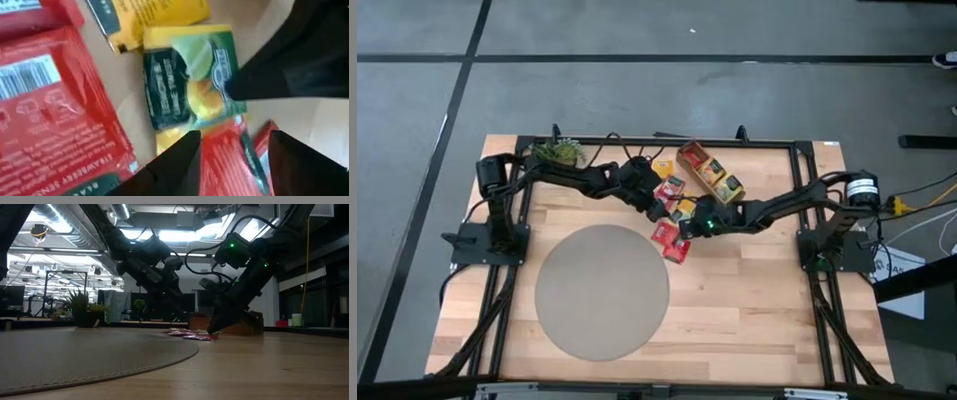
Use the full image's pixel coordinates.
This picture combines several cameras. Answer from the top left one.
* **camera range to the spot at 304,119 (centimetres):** 23.9
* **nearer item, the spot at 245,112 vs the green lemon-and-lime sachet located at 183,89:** green lemon-and-lime sachet located at 183,89
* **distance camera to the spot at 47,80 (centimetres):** 12.8
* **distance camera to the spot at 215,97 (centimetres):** 18.3
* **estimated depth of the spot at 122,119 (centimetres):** 15.0
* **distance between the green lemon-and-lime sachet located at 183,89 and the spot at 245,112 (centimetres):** 5.4
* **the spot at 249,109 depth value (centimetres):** 20.4
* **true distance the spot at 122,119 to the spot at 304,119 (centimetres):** 15.9
